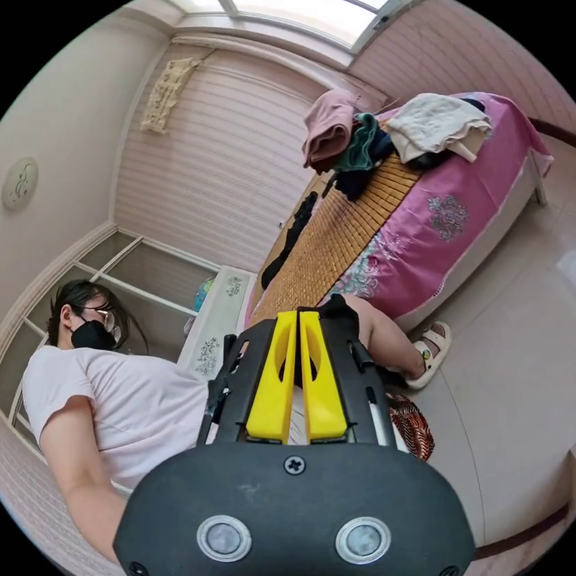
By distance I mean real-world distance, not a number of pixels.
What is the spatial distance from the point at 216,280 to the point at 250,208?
1.03 metres

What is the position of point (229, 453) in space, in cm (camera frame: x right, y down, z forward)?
(-1.8, 4.7, 4.2)

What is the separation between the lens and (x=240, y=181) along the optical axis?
2168mm

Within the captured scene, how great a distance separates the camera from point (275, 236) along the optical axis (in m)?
2.58

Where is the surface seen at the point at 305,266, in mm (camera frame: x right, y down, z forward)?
(98, -120, 1083)

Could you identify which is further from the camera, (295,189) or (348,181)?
(295,189)

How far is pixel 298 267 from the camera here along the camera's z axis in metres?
1.20

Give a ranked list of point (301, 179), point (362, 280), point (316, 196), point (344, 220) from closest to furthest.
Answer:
1. point (362, 280)
2. point (344, 220)
3. point (316, 196)
4. point (301, 179)

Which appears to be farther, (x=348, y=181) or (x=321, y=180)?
(x=321, y=180)

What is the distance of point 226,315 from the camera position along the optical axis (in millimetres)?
2168

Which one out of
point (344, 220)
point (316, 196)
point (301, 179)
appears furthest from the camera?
point (301, 179)

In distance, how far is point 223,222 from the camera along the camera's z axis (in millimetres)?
2488

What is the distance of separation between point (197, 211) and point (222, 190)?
462 millimetres

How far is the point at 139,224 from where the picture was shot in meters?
2.43

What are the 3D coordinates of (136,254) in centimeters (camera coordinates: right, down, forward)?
(-221.9, -55.3, 234.8)

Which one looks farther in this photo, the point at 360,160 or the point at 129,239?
the point at 129,239

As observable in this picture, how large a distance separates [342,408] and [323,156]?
779 millimetres

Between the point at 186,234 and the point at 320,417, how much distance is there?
3.04m

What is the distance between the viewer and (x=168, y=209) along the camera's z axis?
233.4 centimetres

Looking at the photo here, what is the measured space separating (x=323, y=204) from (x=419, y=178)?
0.90m

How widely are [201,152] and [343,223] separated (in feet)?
7.12

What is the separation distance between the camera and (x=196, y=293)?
2.57 m

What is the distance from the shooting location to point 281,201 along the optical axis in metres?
2.31
